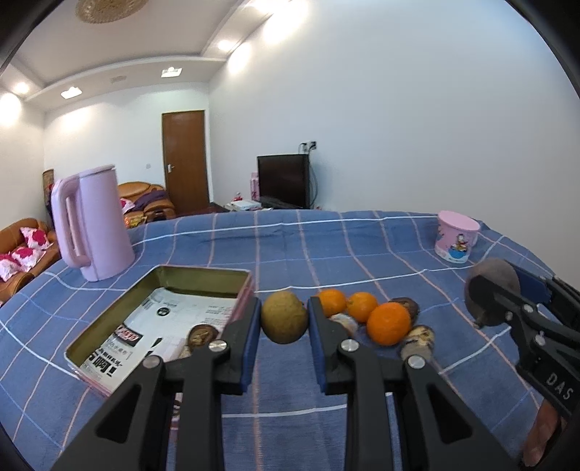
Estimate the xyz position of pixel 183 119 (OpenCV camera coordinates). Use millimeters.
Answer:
(-1941, -2500, 3477)

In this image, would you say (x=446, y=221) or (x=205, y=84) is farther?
(x=205, y=84)

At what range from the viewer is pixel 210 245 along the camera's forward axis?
426mm

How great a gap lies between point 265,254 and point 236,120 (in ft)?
9.85

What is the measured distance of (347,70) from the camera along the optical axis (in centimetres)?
114.4

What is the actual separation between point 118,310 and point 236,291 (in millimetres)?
156

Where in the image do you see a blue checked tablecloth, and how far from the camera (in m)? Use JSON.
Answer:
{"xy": [361, 260], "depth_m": 0.387}

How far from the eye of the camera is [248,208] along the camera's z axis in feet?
7.08

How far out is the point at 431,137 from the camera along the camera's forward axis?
0.88 metres

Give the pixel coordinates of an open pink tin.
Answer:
(109, 372)

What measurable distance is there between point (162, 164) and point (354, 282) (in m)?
4.33

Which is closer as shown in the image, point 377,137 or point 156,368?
point 156,368

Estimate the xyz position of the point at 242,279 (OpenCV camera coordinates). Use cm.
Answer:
(-5.1, 4.0, 27.0)

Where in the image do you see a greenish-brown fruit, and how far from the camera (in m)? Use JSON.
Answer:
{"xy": [285, 321], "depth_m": 0.103}

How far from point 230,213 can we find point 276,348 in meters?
0.33

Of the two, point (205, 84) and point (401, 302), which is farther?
point (205, 84)

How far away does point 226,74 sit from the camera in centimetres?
269.8

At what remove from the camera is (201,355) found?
7.0cm

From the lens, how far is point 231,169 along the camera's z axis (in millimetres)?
3197

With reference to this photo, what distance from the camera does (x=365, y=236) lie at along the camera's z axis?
0.44 metres
